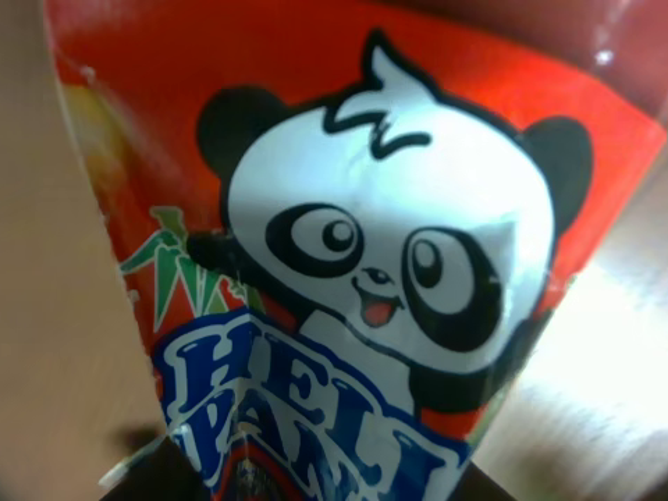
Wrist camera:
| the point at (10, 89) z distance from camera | 17 cm |
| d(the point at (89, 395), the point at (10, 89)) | 14 cm |
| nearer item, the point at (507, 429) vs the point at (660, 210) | the point at (660, 210) |
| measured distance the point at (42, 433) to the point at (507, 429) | 23 cm |
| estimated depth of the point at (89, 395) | 22 cm |
